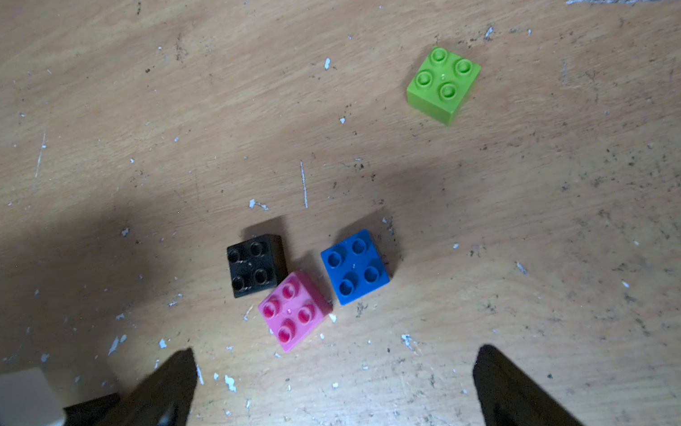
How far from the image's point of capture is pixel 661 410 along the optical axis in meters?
0.157

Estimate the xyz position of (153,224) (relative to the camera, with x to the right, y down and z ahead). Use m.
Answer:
(-0.152, 0.009, 0.238)

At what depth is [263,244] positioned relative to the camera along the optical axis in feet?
0.629

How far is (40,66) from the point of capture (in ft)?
0.982

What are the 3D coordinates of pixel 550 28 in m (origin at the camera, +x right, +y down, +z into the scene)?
(0.131, -0.108, 0.189)

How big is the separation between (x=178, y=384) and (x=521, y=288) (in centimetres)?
17.1

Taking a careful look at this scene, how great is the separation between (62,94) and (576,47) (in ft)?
1.430

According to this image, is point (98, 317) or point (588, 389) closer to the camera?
point (588, 389)

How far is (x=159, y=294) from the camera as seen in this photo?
0.748ft

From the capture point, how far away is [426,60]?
0.605ft

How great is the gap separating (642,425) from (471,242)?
4.17 inches

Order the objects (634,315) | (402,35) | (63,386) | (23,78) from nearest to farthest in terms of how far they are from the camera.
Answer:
(634,315)
(402,35)
(63,386)
(23,78)

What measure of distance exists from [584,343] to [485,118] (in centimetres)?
12.5

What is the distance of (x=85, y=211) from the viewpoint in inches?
10.12

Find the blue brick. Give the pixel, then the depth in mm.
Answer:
(355, 265), 178 mm

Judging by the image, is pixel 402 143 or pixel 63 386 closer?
pixel 402 143

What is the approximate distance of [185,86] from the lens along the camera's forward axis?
249 millimetres

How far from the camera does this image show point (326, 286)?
200 mm
